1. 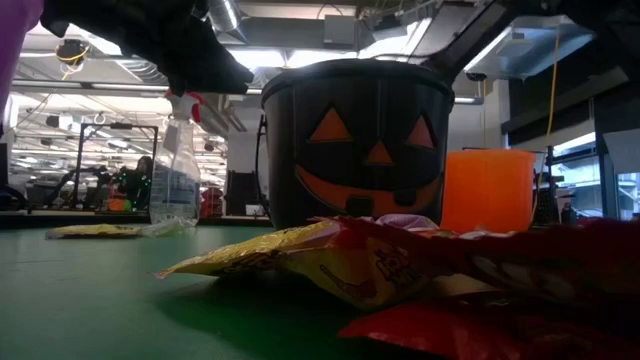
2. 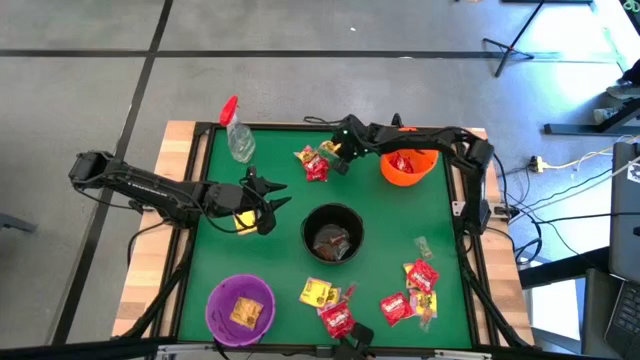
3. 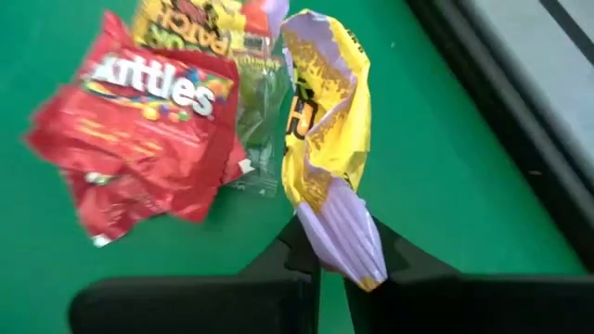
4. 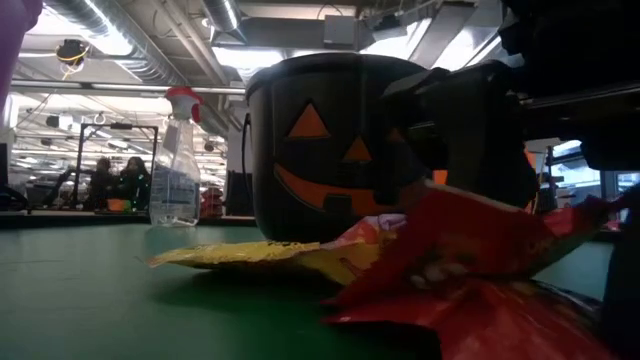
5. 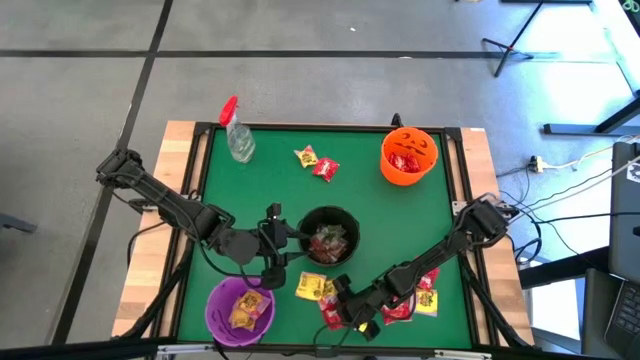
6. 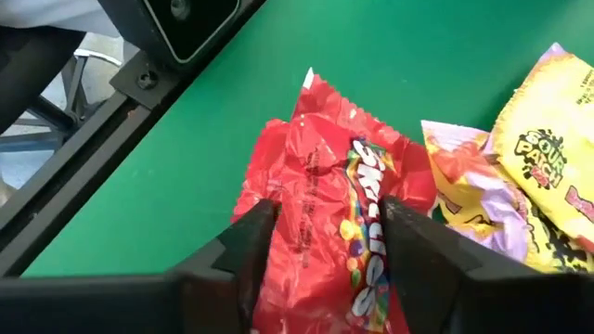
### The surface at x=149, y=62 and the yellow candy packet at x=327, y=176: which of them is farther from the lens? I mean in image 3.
surface at x=149, y=62

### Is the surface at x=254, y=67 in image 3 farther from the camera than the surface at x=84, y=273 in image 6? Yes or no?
yes

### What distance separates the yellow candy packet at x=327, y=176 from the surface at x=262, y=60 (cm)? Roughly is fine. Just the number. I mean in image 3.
9

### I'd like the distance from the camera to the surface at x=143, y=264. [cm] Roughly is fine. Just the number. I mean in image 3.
14

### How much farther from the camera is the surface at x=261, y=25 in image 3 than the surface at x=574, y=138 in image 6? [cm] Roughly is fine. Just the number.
3

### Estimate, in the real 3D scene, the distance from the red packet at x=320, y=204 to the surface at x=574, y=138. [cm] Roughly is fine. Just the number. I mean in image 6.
10

